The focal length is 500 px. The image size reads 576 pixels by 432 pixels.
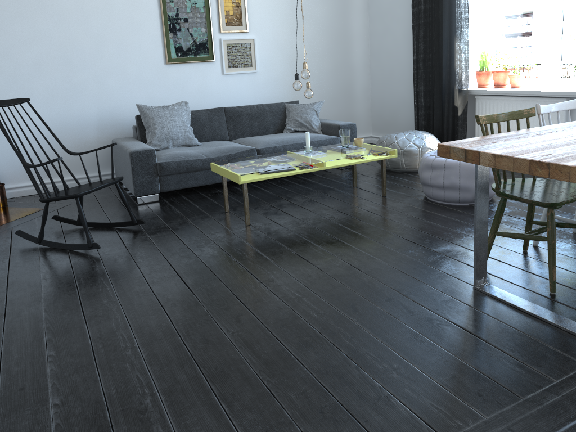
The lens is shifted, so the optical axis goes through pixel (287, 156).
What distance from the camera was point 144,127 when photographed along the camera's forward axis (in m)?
5.01

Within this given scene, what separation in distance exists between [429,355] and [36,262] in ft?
8.03

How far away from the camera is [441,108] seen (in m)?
5.46

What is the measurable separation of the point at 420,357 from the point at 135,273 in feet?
5.53

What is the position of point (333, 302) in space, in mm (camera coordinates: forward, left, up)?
(2378, -217, -698)

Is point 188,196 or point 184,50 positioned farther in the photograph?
point 184,50

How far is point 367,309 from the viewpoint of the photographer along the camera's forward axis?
2290 millimetres

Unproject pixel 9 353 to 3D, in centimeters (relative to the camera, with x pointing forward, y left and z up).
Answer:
(210, 118, -83)

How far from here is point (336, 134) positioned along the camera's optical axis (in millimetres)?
5271

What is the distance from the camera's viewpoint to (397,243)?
10.1 feet

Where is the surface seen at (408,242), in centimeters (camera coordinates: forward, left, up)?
(310, -75, -54)

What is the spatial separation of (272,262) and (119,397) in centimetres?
127

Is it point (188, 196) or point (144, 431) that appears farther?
point (188, 196)

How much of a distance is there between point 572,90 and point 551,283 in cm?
266

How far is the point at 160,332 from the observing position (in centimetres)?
219

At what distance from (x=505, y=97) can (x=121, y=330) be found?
414 centimetres

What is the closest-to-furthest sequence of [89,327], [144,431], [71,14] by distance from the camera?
[144,431], [89,327], [71,14]

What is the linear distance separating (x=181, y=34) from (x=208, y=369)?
4.24 meters

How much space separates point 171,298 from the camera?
8.24ft

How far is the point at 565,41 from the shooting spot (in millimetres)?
4745

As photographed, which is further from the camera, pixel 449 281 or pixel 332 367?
pixel 449 281

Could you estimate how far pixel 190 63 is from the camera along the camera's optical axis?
554cm

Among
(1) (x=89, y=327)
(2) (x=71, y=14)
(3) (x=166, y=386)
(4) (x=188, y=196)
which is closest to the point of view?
(3) (x=166, y=386)
